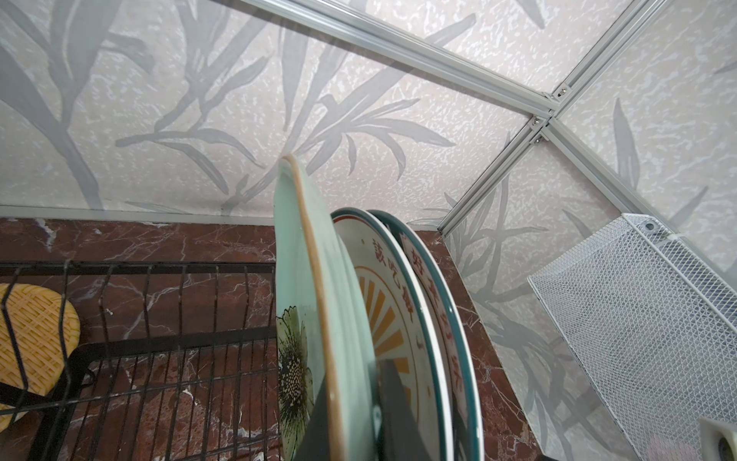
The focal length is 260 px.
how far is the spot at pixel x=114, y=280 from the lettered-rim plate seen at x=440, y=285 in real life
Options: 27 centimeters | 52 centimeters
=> 52 centimeters
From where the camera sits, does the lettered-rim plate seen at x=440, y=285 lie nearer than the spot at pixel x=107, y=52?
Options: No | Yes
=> Yes
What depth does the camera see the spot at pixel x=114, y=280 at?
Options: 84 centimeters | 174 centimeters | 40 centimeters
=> 40 centimeters
